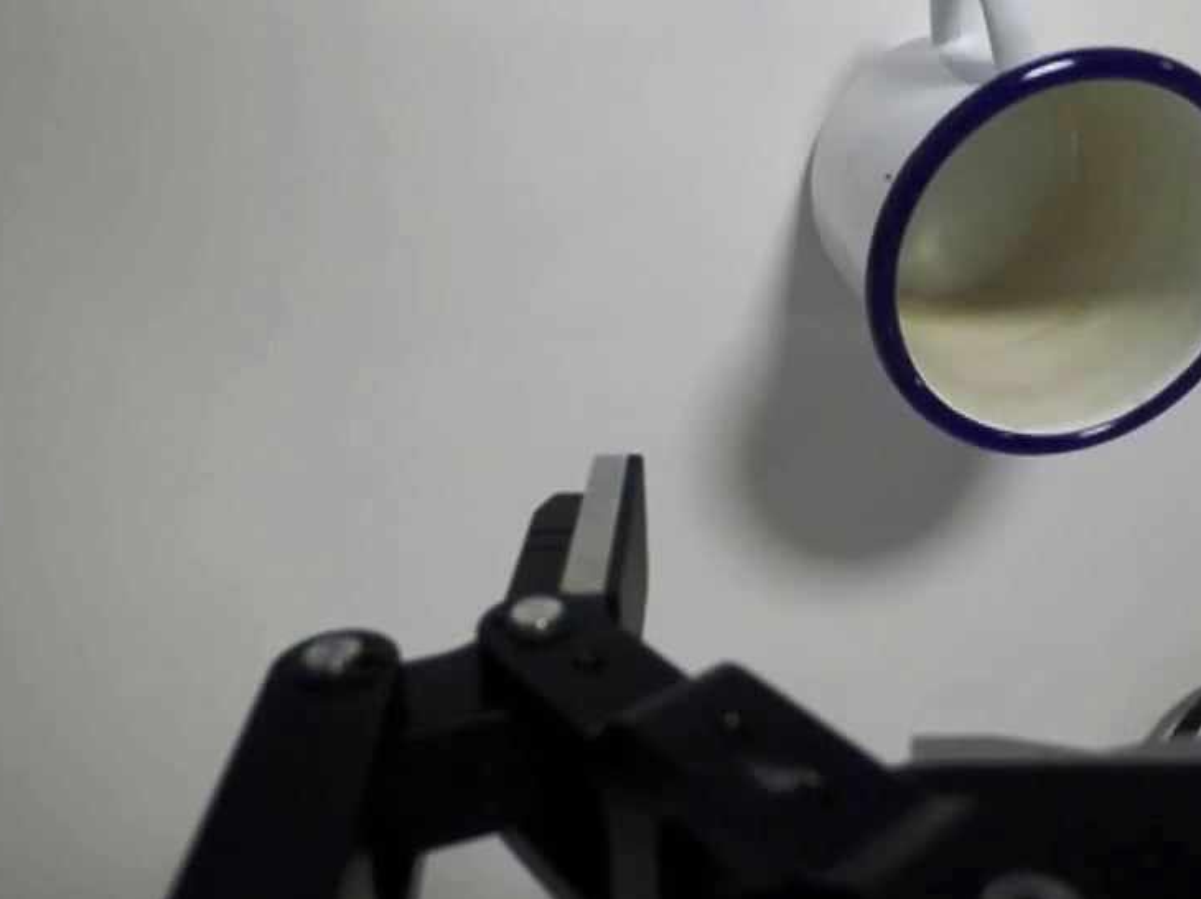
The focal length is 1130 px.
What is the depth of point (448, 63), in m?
0.280
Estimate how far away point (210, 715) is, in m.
0.344
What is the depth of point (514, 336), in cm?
31.1
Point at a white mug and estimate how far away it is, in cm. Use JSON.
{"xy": [1038, 183], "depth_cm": 30.9}
